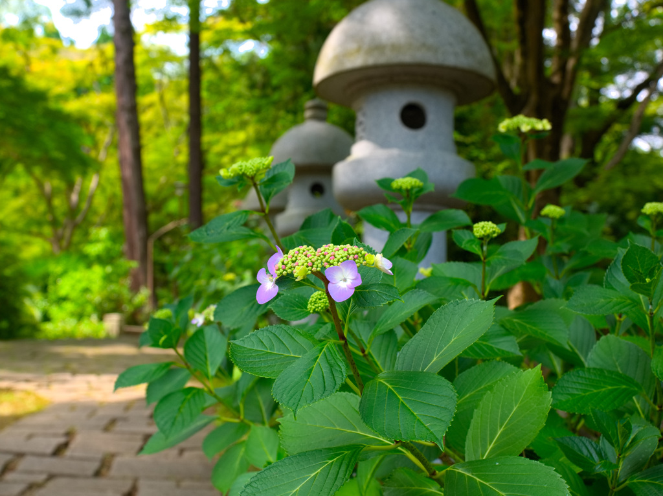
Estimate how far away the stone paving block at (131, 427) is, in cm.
337.5
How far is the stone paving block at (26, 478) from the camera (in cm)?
249.8
